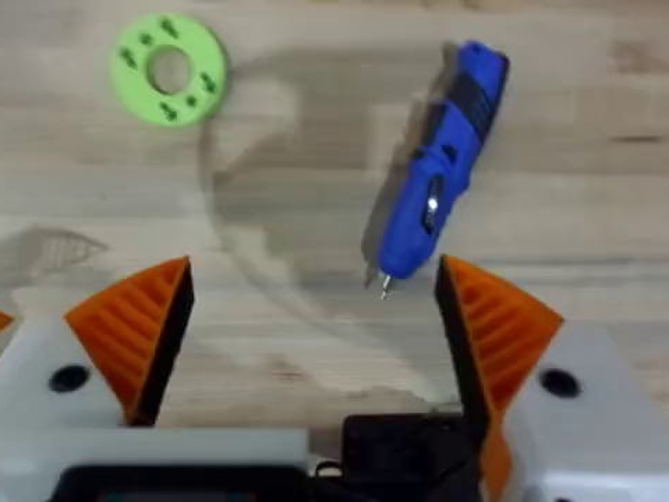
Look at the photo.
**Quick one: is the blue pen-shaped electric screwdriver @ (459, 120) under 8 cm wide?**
yes

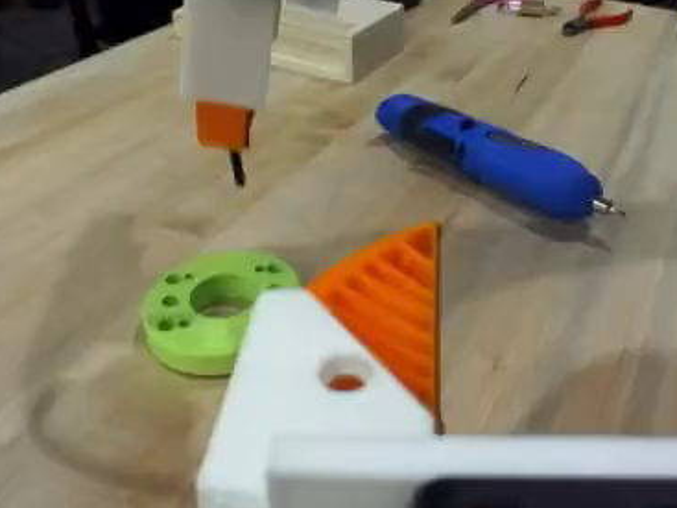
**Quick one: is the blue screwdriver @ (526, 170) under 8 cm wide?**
yes

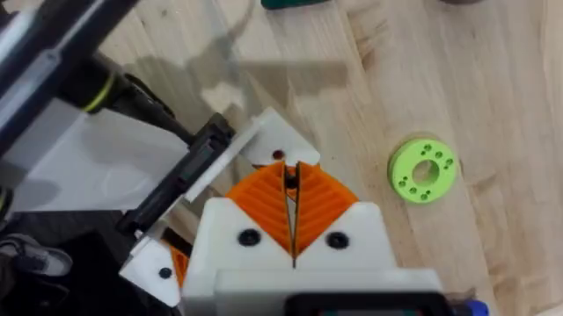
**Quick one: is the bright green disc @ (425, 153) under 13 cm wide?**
yes

